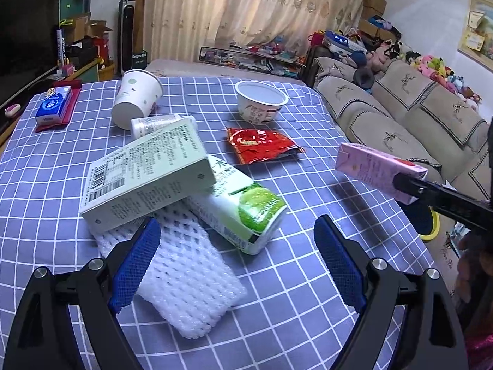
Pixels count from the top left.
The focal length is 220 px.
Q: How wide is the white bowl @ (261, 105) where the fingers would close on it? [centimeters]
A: Maybe 7.3 centimeters.
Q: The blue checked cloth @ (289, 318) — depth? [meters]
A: It's about 0.147 meters away.
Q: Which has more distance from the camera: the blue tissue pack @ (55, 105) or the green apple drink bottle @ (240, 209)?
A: The blue tissue pack is further.
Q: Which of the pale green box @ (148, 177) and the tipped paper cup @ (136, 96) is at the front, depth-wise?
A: I'd say the pale green box.
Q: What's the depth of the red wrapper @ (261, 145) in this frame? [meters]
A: It's roughly 0.298 meters from the lens.
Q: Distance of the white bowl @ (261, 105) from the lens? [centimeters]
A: I'd estimate 32.7 centimeters.
